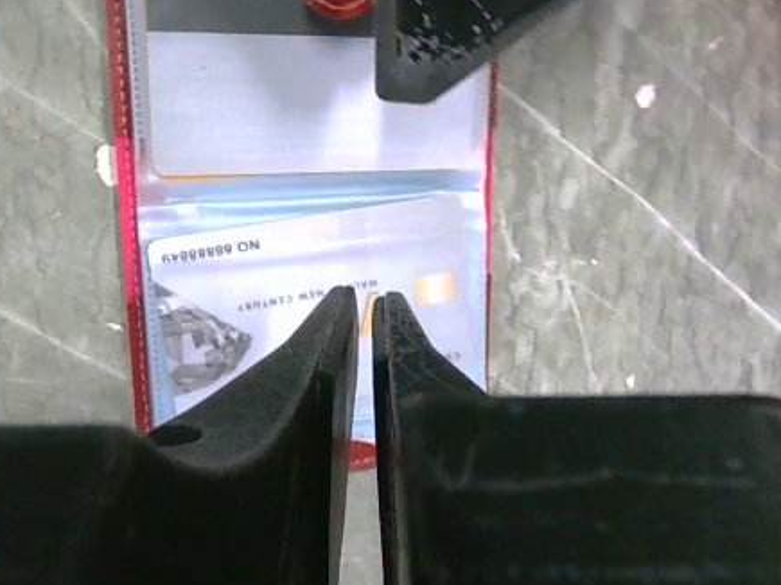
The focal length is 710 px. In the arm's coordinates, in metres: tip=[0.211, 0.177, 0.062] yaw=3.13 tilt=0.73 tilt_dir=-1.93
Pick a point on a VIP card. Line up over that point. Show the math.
VIP card: pixel (254, 275)
Where the gripper would land: (333, 248)
Offset right in the image ~ -0.022 m
Offset up in the image ~ -0.006 m
Image right, in the arm's axes = (cos(yaw), sin(yaw)) = (cos(3.13), sin(3.13)) = (-1.000, 0.012)
Image up, in the arm's axes = (-sin(yaw), cos(yaw)) = (-0.012, -1.000)
Move = offset right * image right + offset up * image up = -0.022 * (-1.000, 0.012) + (-0.006) * (-0.012, -1.000) = (0.022, 0.006) m
New position = tip + move = (0.211, 0.177) + (0.022, 0.006) = (0.233, 0.183) m
Length of the move = sqrt(0.022**2 + 0.006**2) = 0.023 m
Lined up before the move (within 0.02 m)? 0.023 >= 0.02, so no
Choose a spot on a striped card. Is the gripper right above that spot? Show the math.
Striped card: pixel (273, 88)
Where the gripper would land: (333, 248)
Offset right in the image ~ -0.014 m
Offset up in the image ~ 0.042 m
Image right, in the arm's axes = (cos(yaw), sin(yaw)) = (cos(3.13), sin(3.13)) = (-1.000, 0.012)
Image up, in the arm's axes = (-sin(yaw), cos(yaw)) = (-0.012, -1.000)
Move = offset right * image right + offset up * image up = -0.014 * (-1.000, 0.012) + 0.042 * (-0.012, -1.000) = (0.013, -0.042) m
New position = tip + move = (0.211, 0.177) + (0.013, -0.042) = (0.224, 0.135) m
Length of the move = sqrt(0.013**2 + (-0.042)**2) = 0.044 m
Lined up (within 0.02 m)? 0.044 >= 0.02, so no
